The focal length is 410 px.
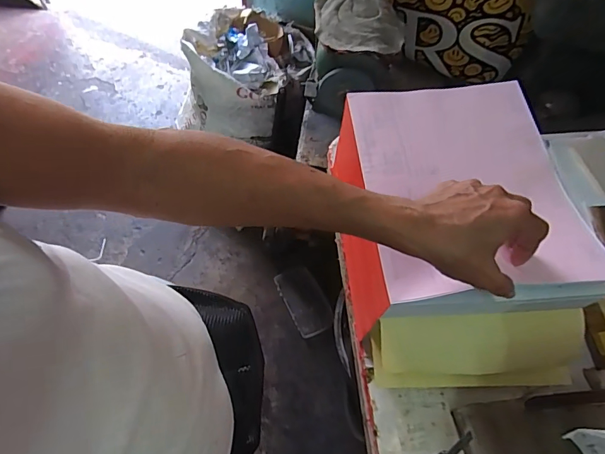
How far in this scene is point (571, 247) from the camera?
44.2 centimetres

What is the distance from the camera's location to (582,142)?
72.2cm

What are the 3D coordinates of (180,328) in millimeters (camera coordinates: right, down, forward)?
(-117, 96, 377)

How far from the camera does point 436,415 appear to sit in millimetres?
536

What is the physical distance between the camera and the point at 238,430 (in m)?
0.462

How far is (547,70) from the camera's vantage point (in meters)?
0.861

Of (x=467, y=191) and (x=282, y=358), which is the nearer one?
(x=467, y=191)

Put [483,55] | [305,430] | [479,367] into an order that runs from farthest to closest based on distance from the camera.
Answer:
[305,430] → [483,55] → [479,367]

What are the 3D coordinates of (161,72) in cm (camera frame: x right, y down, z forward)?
(-77.1, -84.1, 214.3)

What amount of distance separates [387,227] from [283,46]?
3.539 feet

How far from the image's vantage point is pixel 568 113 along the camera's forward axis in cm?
90.8

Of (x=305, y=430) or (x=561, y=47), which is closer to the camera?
(x=561, y=47)

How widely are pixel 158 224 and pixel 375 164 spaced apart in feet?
4.418

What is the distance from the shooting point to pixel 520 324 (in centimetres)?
47.7

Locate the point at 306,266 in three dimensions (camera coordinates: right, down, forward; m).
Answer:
(0.008, 0.141, 1.503)

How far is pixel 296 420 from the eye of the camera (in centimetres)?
134.6

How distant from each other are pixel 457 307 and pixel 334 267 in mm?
1011

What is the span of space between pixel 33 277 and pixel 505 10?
3.354 feet

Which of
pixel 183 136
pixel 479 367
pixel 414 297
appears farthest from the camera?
pixel 479 367

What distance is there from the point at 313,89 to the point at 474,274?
633 mm

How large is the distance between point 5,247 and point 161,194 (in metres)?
0.136

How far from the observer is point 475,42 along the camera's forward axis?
1004 millimetres

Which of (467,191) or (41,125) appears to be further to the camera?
(467,191)
